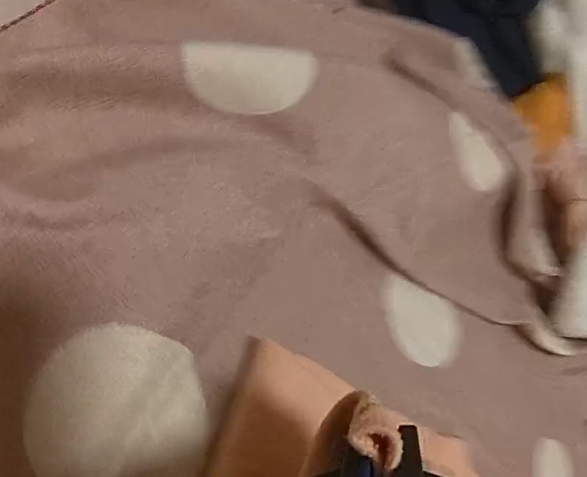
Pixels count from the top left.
### please estimate depth for the surface at column 441, row 111
Report lengths in centimetres. Number only.
28.3

### Tell me the distance from the viewpoint to the surface at column 231, row 414. Report lengths in centimetres. Number only.
15.1

### Is the surface at column 191, row 469 nearer the camera than the surface at column 368, row 177, or is it the reverse?
surface at column 191, row 469

